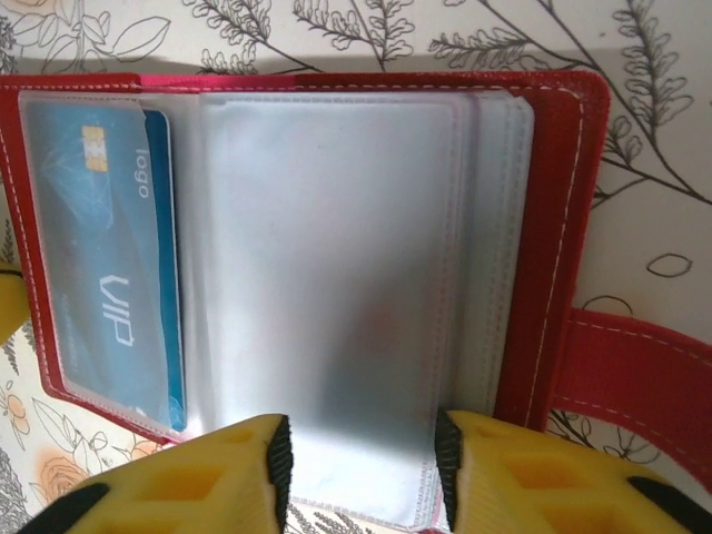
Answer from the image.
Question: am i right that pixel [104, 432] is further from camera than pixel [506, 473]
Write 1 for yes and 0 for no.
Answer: 1

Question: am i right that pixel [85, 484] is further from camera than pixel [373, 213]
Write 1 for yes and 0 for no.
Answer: 0

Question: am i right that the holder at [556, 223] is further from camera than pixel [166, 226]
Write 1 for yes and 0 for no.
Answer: 0

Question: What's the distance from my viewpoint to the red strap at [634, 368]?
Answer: About 0.079 m

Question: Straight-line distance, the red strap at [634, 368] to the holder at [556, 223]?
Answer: About 0.031 m

